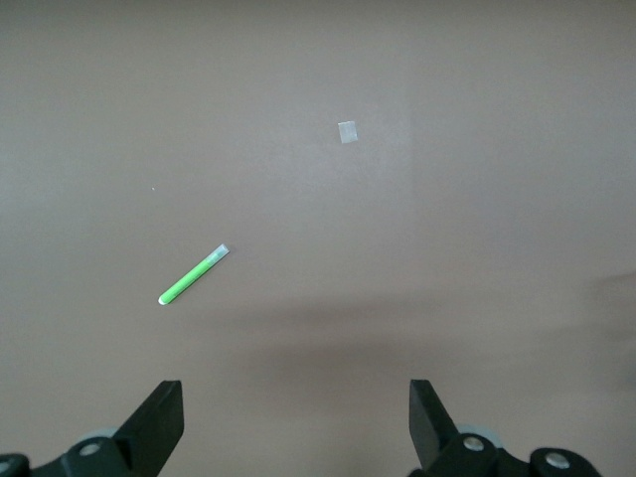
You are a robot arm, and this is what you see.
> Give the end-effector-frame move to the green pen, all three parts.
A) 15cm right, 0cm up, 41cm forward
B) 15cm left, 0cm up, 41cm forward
B
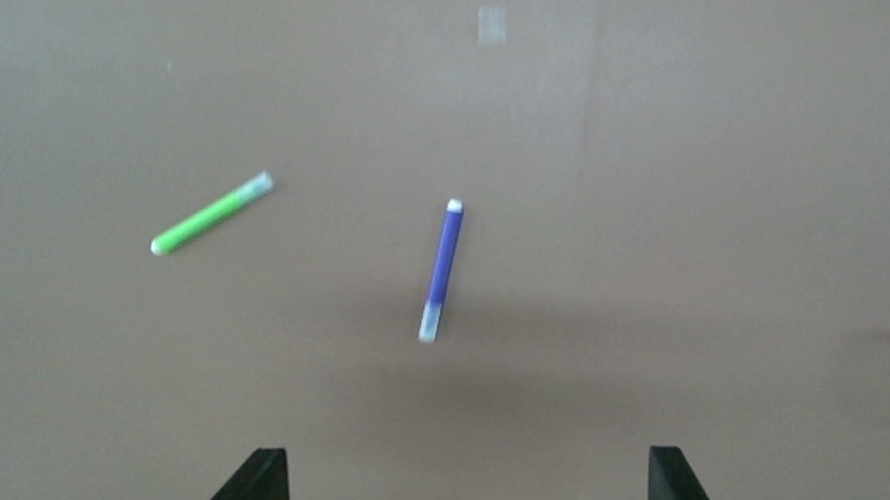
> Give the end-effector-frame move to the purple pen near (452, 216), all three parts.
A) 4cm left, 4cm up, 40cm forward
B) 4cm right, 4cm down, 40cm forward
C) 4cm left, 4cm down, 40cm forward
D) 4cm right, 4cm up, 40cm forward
A
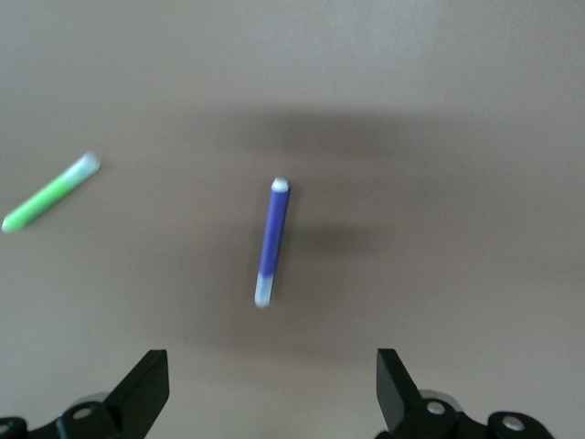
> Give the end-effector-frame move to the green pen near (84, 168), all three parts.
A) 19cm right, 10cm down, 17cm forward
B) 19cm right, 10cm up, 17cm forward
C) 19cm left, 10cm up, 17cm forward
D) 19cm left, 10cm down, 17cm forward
C
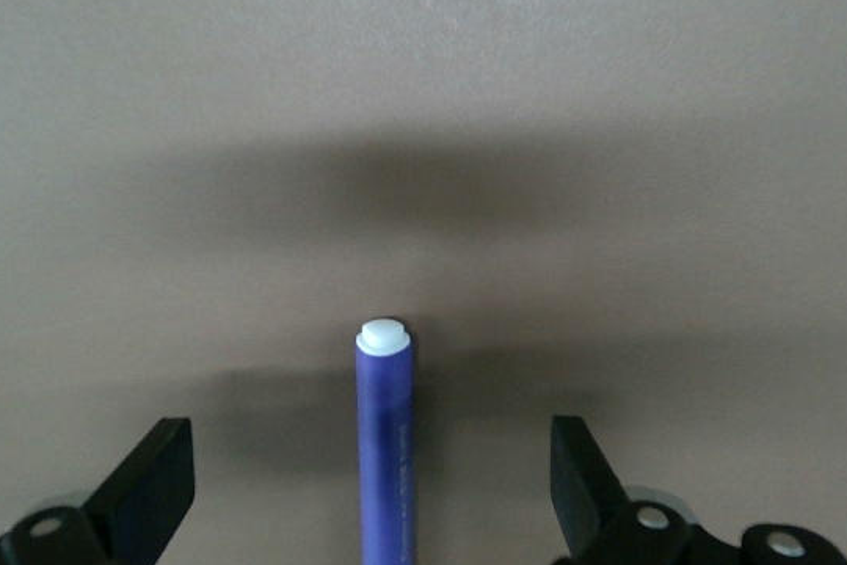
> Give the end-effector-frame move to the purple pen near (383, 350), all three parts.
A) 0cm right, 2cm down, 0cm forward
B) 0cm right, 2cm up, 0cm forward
B
